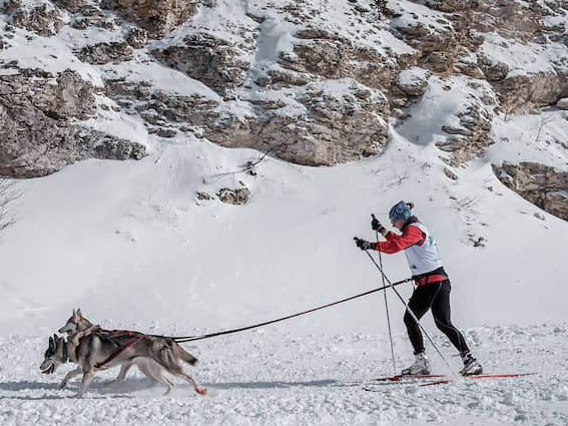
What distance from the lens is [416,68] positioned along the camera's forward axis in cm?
2096

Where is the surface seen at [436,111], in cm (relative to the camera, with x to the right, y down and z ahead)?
(621, -415, 1992)

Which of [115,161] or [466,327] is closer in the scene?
[466,327]

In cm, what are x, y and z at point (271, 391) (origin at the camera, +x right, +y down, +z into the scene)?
(-15, 216, 558)

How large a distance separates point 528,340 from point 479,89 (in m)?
15.6

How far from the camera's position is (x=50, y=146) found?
15.2 metres

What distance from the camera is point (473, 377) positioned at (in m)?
5.77

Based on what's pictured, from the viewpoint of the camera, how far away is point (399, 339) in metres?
9.55

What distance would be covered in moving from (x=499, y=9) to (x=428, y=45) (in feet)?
17.9

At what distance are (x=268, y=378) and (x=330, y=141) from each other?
12781mm

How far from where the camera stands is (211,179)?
628 inches

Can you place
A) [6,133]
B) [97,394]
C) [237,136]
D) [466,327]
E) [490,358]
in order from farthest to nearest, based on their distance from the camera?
[237,136], [6,133], [466,327], [490,358], [97,394]

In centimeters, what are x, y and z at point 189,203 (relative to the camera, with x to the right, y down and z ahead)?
(-310, -29, 1513)

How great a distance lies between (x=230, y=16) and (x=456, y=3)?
36.1ft

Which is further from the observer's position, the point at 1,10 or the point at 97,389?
the point at 1,10

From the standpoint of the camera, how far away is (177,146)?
54.3 ft

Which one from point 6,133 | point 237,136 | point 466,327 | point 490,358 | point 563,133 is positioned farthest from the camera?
point 563,133

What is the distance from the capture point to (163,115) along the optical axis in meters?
17.0

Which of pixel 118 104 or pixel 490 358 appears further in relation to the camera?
pixel 118 104

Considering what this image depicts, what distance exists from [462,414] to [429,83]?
61.3 ft

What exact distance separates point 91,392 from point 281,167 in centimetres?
1267

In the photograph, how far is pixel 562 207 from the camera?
18798 mm

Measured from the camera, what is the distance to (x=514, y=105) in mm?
22431
